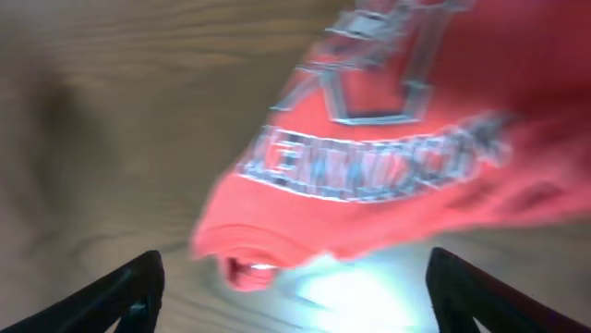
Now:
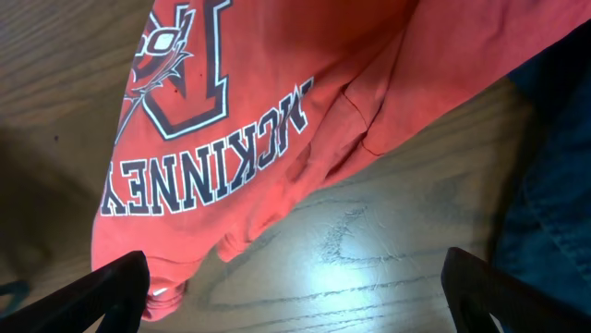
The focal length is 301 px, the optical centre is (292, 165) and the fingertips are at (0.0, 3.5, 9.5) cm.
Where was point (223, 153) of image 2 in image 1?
[396, 157]
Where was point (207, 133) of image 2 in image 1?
[387, 130]
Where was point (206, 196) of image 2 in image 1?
[361, 194]
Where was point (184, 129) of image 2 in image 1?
[363, 119]
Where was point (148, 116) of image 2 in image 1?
[327, 94]
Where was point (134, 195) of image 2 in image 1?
[284, 167]
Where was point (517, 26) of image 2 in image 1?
out of view
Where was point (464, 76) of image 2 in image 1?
out of view
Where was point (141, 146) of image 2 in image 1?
[310, 121]
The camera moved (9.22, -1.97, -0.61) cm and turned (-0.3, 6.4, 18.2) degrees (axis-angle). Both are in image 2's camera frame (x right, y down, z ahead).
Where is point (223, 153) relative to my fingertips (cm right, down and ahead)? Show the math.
Same point in image 1: (396, 157)
Lens distortion: small
Corrected for the turn = (396, 157) rotated by (0.3, -6.4, -18.2) degrees = (353, 130)
Disparity in x = 353 - 223 = 130 px
Pixels from centre = 353 - 292 = 61 px
Depth = (focal length * move right - pixels from centre * move ahead) / disparity = (301 * 9.22 - 61 * (-0.61)) / 130 = (2775.22 - (-37.21)) / 130 = 2812.43 / 130 = 21.6 cm
Right of the camera = (x - centre x) * depth / focal length = (223 - 292) * 21.6 / 301 = -5.0 cm
Down from the camera = (y - centre y) * depth / focal length = (153 - 165) * 21.6 / 301 = -0.9 cm
From the fingertips = (right, down, depth) - fingertips = (-5.0, -0.9, 21.6) - (0.0, 3.5, 9.5) = (-5.0, -4.4, 12.1) cm
Would the fingertips close on that exact spot? no
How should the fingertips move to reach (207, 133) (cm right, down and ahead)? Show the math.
Same point in image 1: (387, 130)
Lens distortion: small
Corrected for the turn = (387, 130) rotated by (0.3, -6.4, -18.2) degrees = (336, 107)
Disparity in x = 336 - 207 = 129 px
Pixels from centre = 336 - 292 = 44 px
Depth = (focal length * move right - pixels from centre * move ahead) / disparity = (301 * 9.22 - 44 * (-0.61)) / 129 = (2775.22 - (-26.84)) / 129 = 2802.06 / 129 = 21.7 cm
Right of the camera = (x - centre x) * depth / focal length = (207 - 292) * 21.7 / 301 = -6.1 cm
Down from the camera = (y - centre y) * depth / focal length = (133 - 165) * 21.7 / 301 = -2.3 cm
From the fingertips = (right, down, depth) - fingertips = (-6.1, -2.3, 21.7) - (0.0, 3.5, 9.5) = (-6.1, -5.8, 12.2) cm
Would the fingertips close on that exact spot? no
